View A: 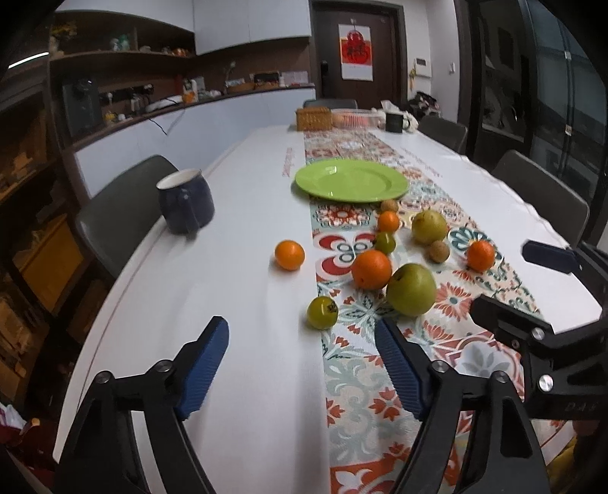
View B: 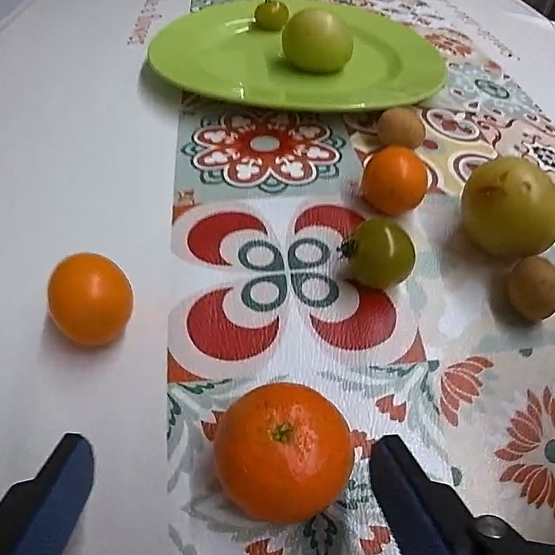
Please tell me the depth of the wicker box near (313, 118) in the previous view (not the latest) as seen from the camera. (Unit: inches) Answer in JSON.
{"estimate_in": 35.1}
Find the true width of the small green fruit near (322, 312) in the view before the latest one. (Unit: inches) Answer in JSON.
{"estimate_in": 1.1}
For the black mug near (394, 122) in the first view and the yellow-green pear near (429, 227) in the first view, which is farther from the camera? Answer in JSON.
{"estimate": "black mug"}
